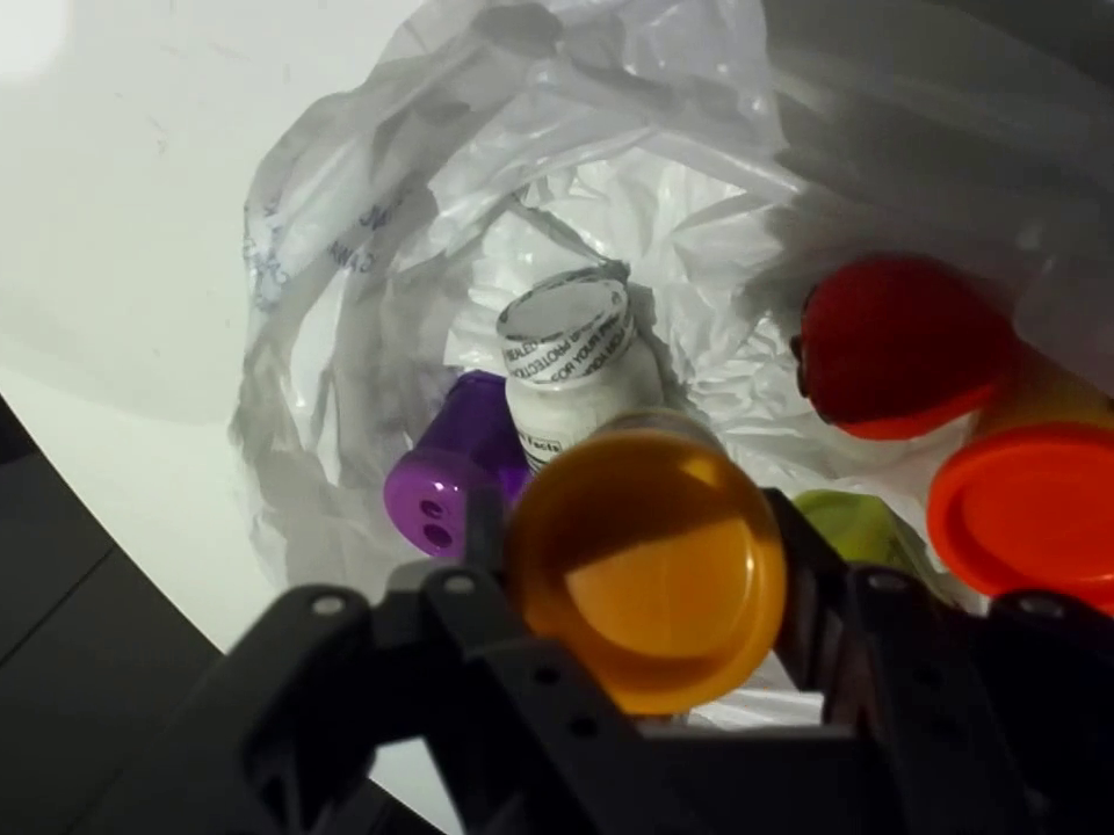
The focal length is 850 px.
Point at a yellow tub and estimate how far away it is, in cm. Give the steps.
Location: (651, 579)
Opposite edges: (545, 468), (763, 661)
Span in the image = √((763 - 545)² + (661 - 468)²) = 291 px
Physical span ≈ 5.0 cm
Depth = focal length × physical span / span in the image = 850 × 5.0 / 291 = 14.6 cm
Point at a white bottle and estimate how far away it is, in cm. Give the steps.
Location: (584, 383)
Opposite edges: (505, 386), (646, 337)
Span in the image = √((646 - 505)² + (386 - 337)²) = 149 px
Physical span ≈ 4.3 cm
Depth = focal length × physical span / span in the image = 850 × 4.3 / 149 = 24.5 cm
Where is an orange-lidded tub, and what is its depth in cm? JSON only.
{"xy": [1069, 522], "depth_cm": 18.4}
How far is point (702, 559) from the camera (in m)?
0.151
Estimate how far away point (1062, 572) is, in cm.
19.2
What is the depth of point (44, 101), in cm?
32.9
